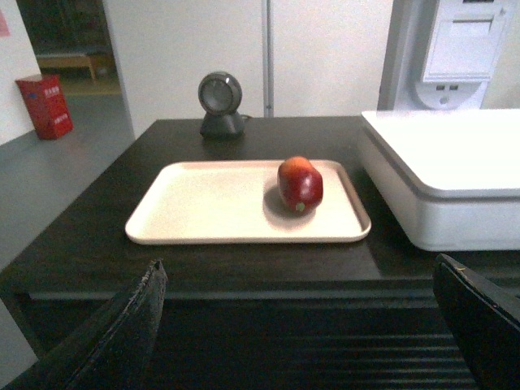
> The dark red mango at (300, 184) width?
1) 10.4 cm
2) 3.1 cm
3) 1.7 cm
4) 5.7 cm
4
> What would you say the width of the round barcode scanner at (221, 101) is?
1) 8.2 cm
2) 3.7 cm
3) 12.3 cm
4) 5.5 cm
1
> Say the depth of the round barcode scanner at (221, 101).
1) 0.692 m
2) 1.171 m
1
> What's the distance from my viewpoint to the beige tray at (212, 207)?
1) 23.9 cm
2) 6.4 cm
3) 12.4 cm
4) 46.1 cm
4
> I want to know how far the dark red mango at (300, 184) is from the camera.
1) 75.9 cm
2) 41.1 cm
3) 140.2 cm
2
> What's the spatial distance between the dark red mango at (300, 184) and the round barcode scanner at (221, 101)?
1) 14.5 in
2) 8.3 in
1
